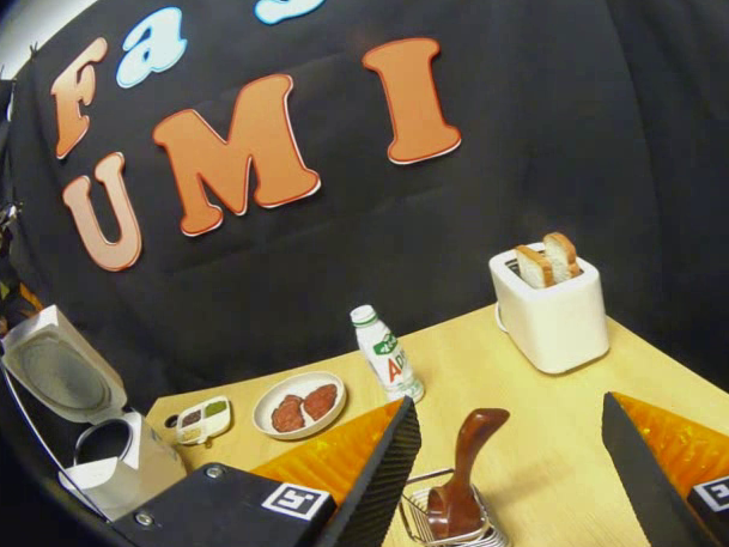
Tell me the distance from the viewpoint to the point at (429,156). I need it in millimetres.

around 763 millimetres

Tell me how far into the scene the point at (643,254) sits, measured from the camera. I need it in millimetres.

around 816 millimetres

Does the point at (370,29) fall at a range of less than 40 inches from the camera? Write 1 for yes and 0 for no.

1

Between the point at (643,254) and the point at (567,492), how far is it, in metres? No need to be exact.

around 0.81 metres

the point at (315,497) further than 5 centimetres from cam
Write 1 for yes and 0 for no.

1

